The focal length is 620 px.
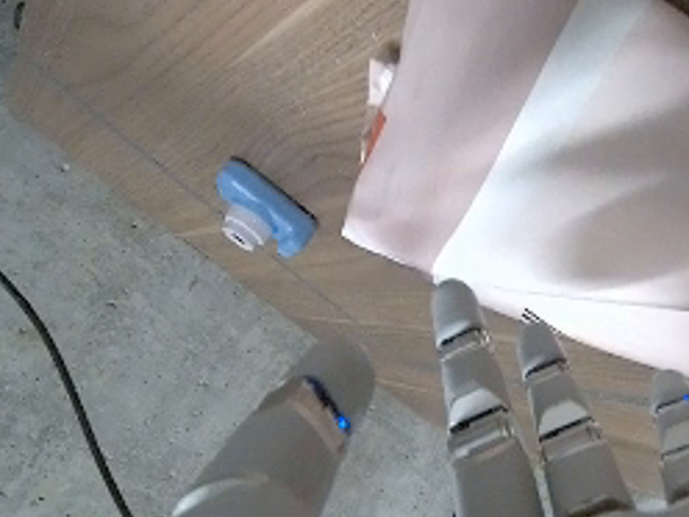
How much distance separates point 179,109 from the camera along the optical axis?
0.552 meters

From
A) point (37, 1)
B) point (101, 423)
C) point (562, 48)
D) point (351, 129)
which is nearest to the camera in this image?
point (562, 48)

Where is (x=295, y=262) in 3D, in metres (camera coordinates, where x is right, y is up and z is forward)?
(-0.046, -0.007, 0.724)

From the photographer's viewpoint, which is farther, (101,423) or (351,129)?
(101,423)

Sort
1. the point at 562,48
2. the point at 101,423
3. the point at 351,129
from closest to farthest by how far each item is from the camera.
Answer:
1. the point at 562,48
2. the point at 351,129
3. the point at 101,423

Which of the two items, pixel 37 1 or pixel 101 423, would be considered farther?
pixel 101 423

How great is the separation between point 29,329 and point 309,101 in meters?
0.612

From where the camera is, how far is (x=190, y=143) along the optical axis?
60.1 cm

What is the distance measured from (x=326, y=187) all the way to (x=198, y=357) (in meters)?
0.521

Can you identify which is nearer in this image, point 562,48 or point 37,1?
point 562,48

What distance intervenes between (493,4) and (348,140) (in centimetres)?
20.2

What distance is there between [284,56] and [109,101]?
30.2 cm

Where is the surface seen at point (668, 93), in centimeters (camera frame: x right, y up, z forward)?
(10.7, 5.2, 19.5)

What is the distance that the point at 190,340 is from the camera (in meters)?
0.956

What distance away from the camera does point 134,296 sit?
0.934m

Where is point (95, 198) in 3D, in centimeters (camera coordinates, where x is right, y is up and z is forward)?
(-30.3, 6.2, 92.8)

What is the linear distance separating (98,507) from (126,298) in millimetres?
255

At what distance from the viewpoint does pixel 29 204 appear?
2.939 ft

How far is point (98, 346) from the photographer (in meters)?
0.909

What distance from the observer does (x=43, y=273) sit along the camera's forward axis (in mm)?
894

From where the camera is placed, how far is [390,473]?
1.061 metres

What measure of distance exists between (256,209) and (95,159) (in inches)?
14.08

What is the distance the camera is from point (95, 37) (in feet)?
1.746
